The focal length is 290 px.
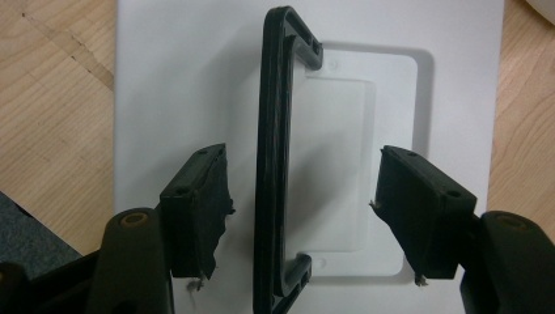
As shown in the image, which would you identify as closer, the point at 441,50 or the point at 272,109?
the point at 272,109

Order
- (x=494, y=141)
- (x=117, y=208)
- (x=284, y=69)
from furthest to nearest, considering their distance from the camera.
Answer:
(x=494, y=141) > (x=117, y=208) > (x=284, y=69)

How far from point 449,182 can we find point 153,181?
0.117m

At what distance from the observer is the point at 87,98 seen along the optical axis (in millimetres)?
147

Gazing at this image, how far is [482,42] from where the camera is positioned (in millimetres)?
137

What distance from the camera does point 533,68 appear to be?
0.161 meters

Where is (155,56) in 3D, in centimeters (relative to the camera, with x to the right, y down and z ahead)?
(-5.9, -4.8, 13.5)

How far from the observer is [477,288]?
0.204ft

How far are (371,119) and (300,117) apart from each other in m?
0.034

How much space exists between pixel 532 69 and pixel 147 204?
0.721 ft

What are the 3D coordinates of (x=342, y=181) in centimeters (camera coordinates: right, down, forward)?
(3.2, 1.2, 14.0)

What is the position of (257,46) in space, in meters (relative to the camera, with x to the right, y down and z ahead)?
(-0.010, -0.055, 0.140)

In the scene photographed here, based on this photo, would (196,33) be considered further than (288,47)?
Yes

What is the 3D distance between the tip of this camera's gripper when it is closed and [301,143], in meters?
0.031

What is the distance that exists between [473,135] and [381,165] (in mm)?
67

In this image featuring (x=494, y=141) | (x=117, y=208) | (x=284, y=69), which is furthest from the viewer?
(x=494, y=141)

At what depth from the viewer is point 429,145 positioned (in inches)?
5.28

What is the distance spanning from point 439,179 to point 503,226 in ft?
0.058

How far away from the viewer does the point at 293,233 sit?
14.2 cm

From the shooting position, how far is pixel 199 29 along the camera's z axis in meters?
0.135

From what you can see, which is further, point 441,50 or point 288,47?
point 441,50

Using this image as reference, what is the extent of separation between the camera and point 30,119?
14.6 cm

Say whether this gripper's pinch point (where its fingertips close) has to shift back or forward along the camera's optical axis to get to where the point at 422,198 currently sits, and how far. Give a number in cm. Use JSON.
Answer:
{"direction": "back", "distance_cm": 3.6}

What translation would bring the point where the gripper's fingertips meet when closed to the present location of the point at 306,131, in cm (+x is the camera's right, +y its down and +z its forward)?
(0.5, -2.0, 2.7)

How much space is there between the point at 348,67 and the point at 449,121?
0.054m

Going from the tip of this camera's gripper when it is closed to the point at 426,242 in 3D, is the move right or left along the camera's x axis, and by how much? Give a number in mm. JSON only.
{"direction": "right", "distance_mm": 30}

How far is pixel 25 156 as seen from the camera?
0.146 meters
